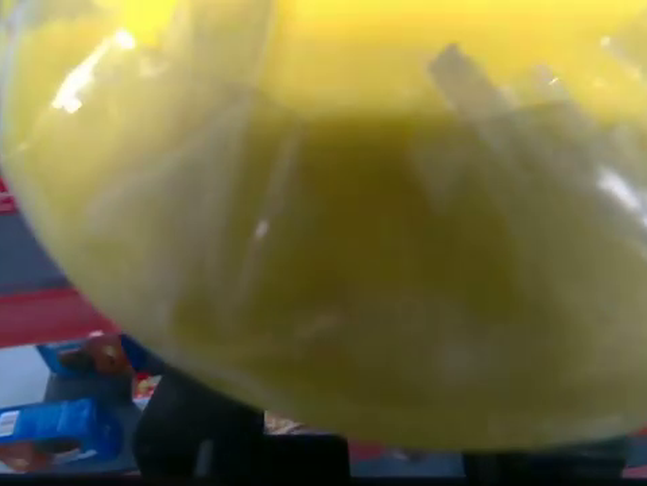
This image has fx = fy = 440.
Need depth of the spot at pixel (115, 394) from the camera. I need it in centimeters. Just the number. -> 63.5
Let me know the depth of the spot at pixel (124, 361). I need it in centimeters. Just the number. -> 64.0
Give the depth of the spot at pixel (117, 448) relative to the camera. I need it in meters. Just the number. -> 0.591
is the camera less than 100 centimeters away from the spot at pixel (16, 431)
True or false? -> true
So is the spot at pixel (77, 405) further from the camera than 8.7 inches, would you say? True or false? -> true
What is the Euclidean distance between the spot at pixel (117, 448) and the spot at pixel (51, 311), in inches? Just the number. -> 15.5
